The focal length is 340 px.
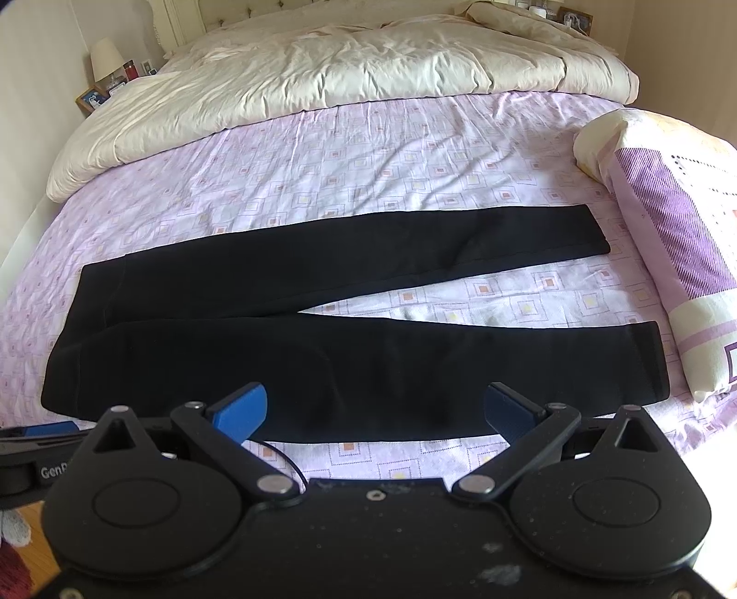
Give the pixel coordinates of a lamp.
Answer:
[106,58]

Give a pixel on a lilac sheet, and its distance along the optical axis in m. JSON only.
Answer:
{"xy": [369, 152], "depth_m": 0.567}

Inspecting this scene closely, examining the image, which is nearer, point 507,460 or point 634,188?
point 507,460

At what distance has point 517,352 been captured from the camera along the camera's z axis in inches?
13.28

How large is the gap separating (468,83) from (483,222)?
44.9cm

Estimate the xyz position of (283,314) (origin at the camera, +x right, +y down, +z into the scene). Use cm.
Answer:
(-10.7, 1.4, 38.3)

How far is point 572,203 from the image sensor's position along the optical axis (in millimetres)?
457

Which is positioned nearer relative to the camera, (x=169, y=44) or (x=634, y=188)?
(x=634, y=188)

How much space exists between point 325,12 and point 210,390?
58.48 inches

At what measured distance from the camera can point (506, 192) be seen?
47.9cm

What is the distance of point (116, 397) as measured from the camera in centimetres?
32.6

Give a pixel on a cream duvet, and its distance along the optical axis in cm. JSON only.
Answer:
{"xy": [350, 74], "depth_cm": 63.1}

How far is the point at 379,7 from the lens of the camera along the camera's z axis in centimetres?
101.3

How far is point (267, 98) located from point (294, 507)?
795 mm

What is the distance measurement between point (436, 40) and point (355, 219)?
719 millimetres

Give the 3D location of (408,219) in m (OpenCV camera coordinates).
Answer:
(0.042, -0.113, 0.454)

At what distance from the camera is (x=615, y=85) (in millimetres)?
626

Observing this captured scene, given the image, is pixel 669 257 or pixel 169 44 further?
pixel 169 44

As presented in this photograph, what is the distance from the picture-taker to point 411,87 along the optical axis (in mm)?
655

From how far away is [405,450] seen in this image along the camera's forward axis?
1.009ft
